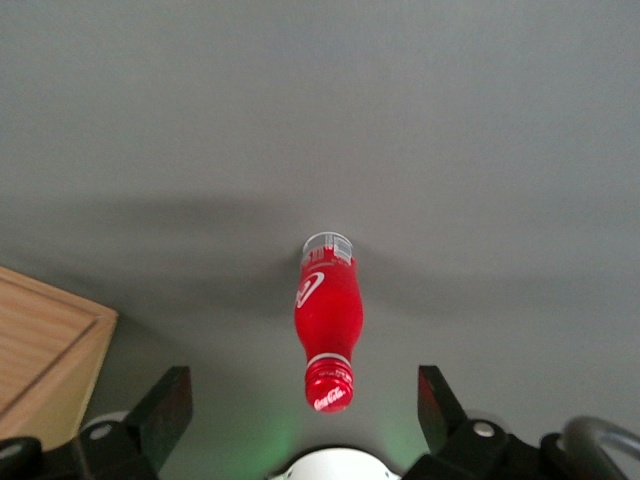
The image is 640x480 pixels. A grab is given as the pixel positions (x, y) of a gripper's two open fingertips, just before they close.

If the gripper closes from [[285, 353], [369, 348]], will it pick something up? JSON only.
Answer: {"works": true}

